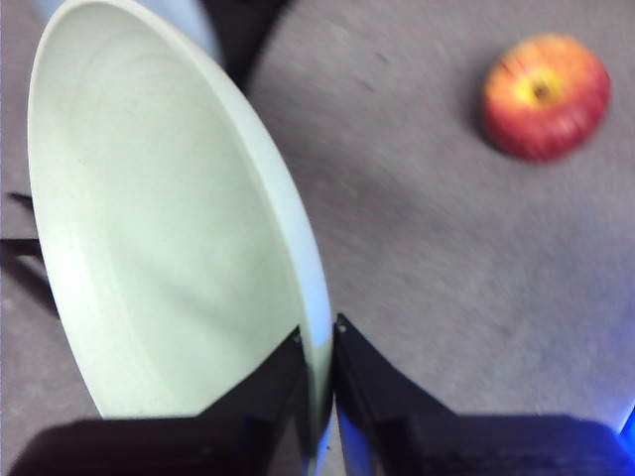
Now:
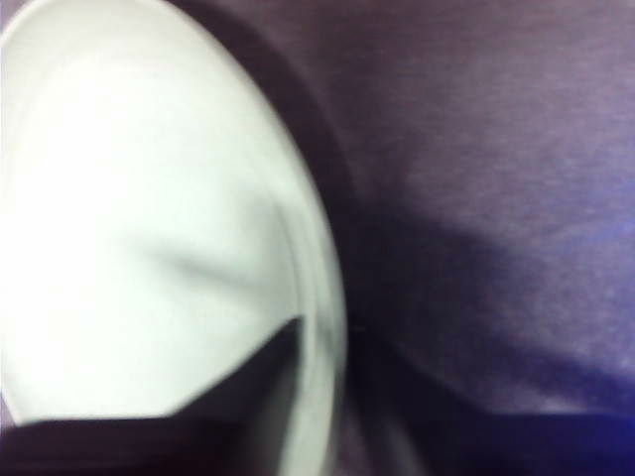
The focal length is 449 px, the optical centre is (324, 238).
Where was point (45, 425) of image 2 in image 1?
on the gripper
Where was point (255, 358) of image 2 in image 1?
on the gripper
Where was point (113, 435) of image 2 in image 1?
on the gripper
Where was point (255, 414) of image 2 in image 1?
on the gripper
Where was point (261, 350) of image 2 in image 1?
on the gripper
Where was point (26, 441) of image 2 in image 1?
on the gripper
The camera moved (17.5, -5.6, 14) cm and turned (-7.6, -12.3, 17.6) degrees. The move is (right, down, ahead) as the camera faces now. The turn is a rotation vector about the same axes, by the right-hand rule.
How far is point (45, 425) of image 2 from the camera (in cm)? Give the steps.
Same point in image 1: it moves with the camera, so can't triangulate
Estimated depth ≈ 5.7 cm
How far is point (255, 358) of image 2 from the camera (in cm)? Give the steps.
Same point in image 1: it moves with the camera, so can't triangulate
Estimated depth ≈ 10.3 cm
